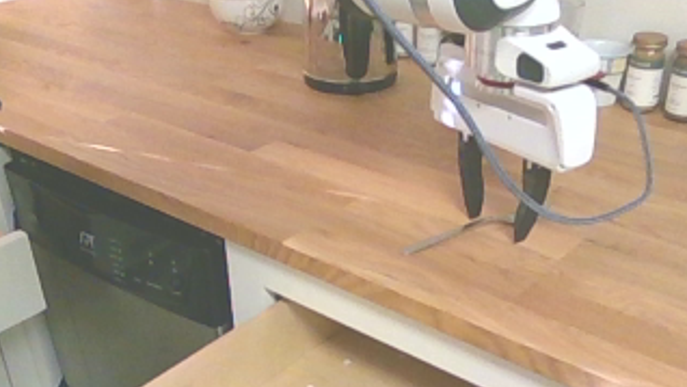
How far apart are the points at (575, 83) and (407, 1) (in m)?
0.168
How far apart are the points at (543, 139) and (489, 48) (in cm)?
9.6
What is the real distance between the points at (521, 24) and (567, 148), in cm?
11.6
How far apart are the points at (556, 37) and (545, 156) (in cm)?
10.7
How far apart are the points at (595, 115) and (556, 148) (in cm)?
4.4
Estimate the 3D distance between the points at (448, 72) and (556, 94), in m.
0.155
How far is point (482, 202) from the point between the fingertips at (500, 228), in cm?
4.0
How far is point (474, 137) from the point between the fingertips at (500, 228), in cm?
10.0
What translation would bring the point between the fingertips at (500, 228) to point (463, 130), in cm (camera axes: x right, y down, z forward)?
-4.1, -10.1, -1.4
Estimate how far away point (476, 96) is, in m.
0.842
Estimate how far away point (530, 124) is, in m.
0.785
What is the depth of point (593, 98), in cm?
75.5
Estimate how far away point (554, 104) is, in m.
0.742
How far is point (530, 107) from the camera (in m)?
0.782
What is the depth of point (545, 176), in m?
0.816
